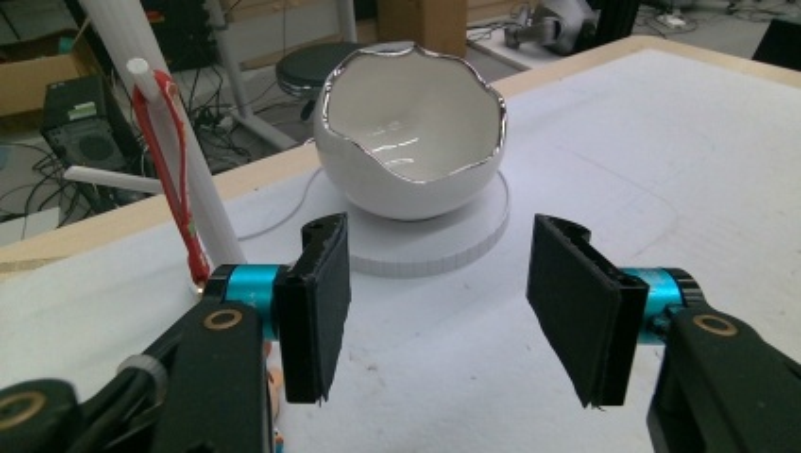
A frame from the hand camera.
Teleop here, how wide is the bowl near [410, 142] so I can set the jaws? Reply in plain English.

The span of the bowl near [410, 142] from edge to edge is 0.13 meters.

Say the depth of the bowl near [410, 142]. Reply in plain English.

Measured from the camera, the bowl near [410, 142] is 0.34 meters away.

